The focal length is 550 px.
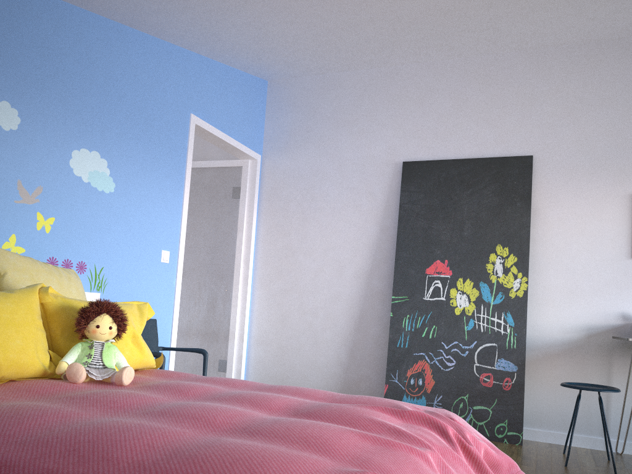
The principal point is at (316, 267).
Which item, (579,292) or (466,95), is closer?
(579,292)

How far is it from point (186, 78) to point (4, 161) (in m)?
1.60

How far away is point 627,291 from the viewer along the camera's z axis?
3647 mm

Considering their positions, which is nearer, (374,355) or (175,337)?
(175,337)

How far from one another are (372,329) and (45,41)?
2.88 meters

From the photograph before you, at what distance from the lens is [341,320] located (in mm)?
4412

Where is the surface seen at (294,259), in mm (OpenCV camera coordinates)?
(-186, -64, 4633)

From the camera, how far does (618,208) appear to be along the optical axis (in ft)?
12.2

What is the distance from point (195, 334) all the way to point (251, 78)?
7.41 ft

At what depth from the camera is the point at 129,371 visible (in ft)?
6.64

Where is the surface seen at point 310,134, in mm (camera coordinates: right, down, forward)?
(-45, -1141, 4695)

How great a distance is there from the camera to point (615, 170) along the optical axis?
3.76 metres

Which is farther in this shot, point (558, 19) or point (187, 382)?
point (558, 19)

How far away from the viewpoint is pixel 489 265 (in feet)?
12.8

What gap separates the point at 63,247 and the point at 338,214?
7.39 ft

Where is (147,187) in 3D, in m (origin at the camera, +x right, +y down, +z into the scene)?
(-1.08, -0.51, 3.49)

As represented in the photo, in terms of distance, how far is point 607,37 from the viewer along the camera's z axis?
12.4 feet

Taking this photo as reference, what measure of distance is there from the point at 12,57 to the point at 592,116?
11.8 ft

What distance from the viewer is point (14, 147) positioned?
2.62m

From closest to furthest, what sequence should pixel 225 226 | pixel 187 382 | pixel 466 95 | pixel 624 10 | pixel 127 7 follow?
pixel 187 382
pixel 127 7
pixel 624 10
pixel 466 95
pixel 225 226

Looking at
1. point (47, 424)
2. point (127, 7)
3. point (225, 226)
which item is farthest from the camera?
point (225, 226)

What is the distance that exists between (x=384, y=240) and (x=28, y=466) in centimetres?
347

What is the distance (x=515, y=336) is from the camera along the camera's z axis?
3.74m
